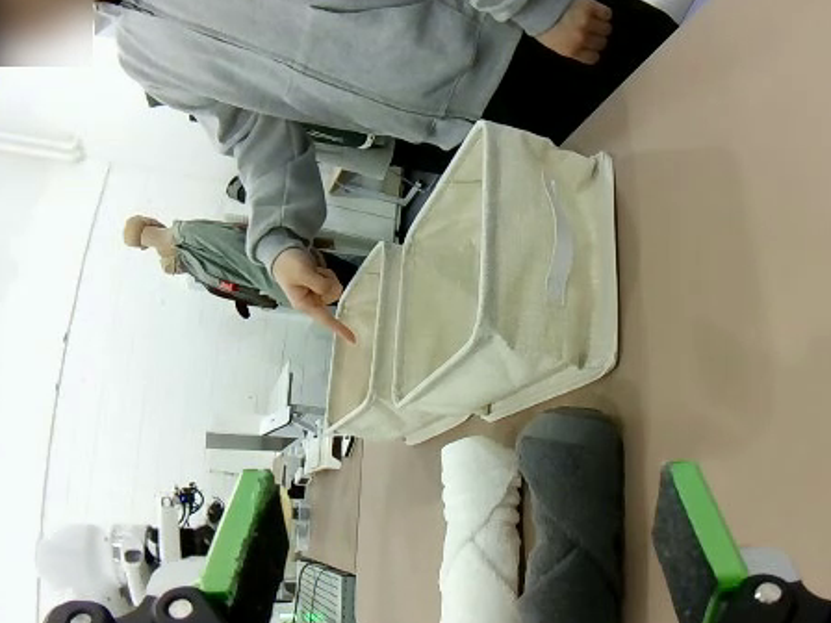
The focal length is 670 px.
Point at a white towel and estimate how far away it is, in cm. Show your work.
Pixel: (481, 575)
Endpoints: (444, 544), (520, 545)
Apparent size = √((520 − 444)² + (545 − 544)²) = 76 px
True size ≈ 7.5 cm
Distance from the camera = focal length × true size ÷ apparent size = 670 × 7.5 ÷ 76 = 66.1 cm
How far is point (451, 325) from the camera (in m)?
0.800
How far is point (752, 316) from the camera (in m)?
0.425
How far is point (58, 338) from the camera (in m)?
4.859
